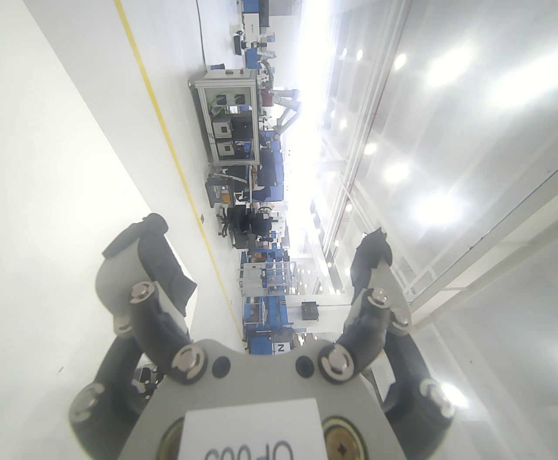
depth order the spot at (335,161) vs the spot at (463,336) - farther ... the spot at (335,161)
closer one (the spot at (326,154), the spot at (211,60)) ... the spot at (211,60)
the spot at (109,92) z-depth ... 1.33 m
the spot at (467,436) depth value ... 3.30 m
